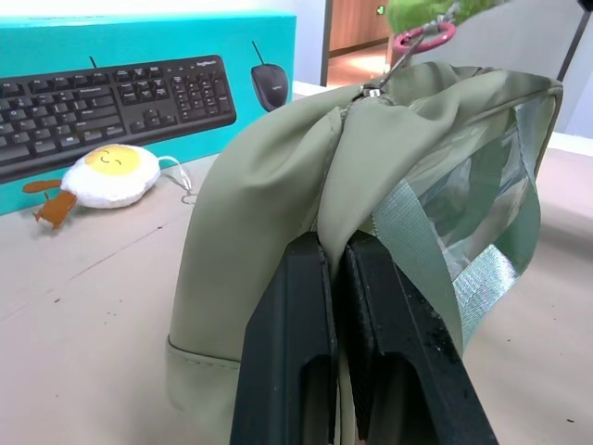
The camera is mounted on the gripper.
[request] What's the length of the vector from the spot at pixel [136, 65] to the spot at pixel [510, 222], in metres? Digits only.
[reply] 0.355
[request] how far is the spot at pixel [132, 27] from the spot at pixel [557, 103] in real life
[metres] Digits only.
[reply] 0.353
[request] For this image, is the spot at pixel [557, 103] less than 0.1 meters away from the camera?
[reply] Nope
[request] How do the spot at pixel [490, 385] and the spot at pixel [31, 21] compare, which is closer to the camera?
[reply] spot at pixel [490, 385]
